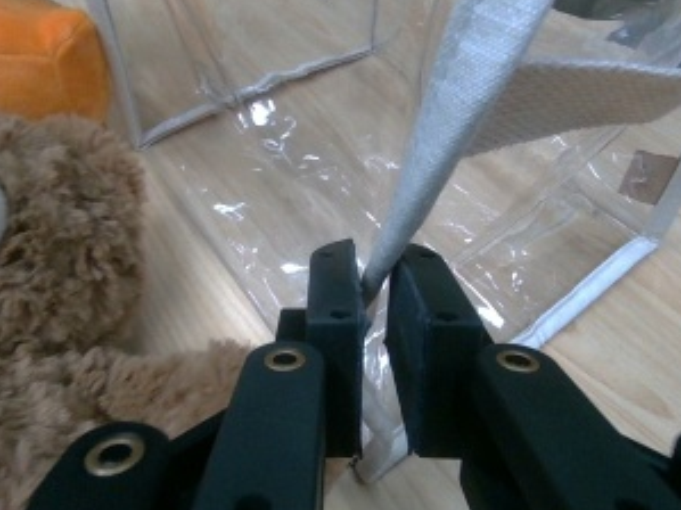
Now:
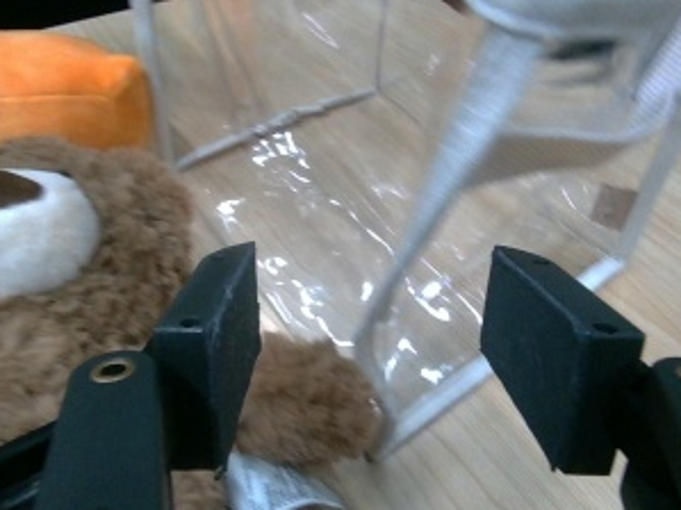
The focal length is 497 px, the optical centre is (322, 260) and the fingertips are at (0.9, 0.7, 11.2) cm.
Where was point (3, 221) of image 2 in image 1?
out of view
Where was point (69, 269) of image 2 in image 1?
out of view
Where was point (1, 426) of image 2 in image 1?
out of view
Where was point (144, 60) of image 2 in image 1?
[95, 13]
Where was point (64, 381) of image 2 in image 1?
out of view
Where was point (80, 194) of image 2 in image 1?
out of view
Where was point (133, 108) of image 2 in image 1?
[83, 71]
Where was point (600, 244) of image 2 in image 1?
[629, 221]
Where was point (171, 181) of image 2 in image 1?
[118, 153]
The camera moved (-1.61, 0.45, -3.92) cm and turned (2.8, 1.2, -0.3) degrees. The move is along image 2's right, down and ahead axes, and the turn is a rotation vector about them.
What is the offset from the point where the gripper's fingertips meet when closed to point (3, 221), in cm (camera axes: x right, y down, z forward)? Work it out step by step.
In image 1: out of view, so can't triangulate
Estimated depth ≈ 16.8 cm
Right of the camera = (x − centre x) × depth / focal length = (3 − 322) × 16.8 / 497 = -10.8 cm
Down from the camera = (y − centre y) × depth / focal length = (221 − 260) × 16.8 / 497 = -1.3 cm
From the fingertips = (right, down, depth) − fingertips = (-10.8, -1.3, 16.8) − (0.9, 0.7, 11.2) = (-11.7, -2.0, 5.6) cm
Between the fingers? no
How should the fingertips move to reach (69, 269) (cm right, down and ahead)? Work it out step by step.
In image 1: out of view, so can't triangulate
Estimated depth ≈ 18.2 cm
Right of the camera = (x − centre x) × depth / focal length = (69 − 322) × 18.2 / 497 = -9.3 cm
Down from the camera = (y − centre y) × depth / focal length = (269 − 260) × 18.2 / 497 = 0.3 cm
From the fingertips = (right, down, depth) − fingertips = (-9.3, 0.3, 18.2) − (0.9, 0.7, 11.2) = (-10.2, -0.4, 7.0) cm
Between the fingers? no
